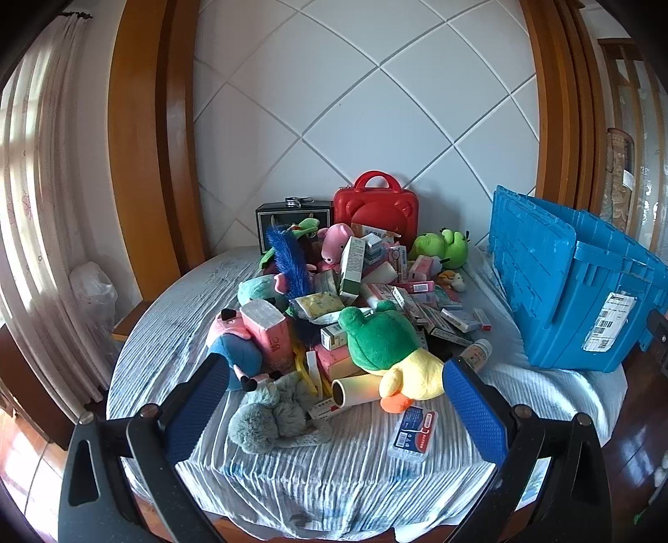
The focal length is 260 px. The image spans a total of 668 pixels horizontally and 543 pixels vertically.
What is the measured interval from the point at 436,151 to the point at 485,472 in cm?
100.5

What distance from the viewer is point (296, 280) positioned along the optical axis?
1.681ft

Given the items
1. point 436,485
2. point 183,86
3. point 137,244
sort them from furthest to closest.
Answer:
point 137,244 → point 183,86 → point 436,485

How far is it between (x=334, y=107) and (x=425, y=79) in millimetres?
383

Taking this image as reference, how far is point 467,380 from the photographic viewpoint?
8.5 centimetres

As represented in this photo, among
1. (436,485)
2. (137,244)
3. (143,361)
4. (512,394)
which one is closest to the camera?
(436,485)

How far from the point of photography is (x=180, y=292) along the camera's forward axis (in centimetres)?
71.7

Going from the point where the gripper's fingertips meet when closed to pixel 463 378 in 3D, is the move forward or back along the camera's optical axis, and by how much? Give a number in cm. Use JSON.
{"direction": "back", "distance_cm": 4.3}

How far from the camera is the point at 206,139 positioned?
0.825m

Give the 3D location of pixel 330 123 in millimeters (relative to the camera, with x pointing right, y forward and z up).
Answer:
(-9, 813, 583)

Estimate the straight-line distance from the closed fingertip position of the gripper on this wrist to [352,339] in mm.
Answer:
254

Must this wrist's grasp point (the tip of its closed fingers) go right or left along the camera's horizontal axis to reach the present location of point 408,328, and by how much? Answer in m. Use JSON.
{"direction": "right", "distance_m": 0.117}

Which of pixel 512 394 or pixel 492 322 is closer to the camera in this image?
pixel 512 394

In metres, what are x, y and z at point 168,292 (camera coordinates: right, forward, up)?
(-0.540, 0.719, -0.032)

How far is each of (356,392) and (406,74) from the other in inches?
40.75

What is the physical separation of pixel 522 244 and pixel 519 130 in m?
0.766

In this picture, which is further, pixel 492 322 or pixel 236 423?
pixel 492 322

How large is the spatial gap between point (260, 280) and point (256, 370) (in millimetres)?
189

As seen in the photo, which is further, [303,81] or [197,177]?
[197,177]

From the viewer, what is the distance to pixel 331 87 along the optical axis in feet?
2.441

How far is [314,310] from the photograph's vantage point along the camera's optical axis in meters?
0.447

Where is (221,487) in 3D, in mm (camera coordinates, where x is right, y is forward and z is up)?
(-172, 274, -317)

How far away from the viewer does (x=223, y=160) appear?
2.862ft

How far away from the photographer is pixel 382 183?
0.881 m

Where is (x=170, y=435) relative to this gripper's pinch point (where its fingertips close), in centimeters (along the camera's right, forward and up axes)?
(-5.0, -7.3, -1.3)

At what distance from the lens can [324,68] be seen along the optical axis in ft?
2.310

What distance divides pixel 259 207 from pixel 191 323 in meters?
0.511
